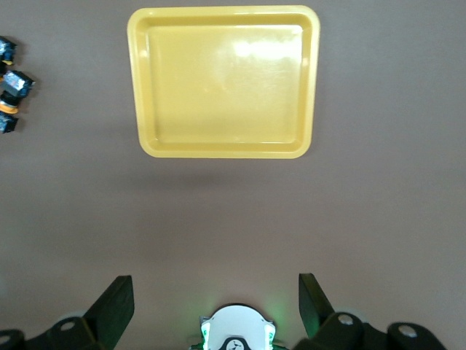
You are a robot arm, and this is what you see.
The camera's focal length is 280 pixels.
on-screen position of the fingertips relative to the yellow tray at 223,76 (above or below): Below.
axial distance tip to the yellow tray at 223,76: 39 centimeters.
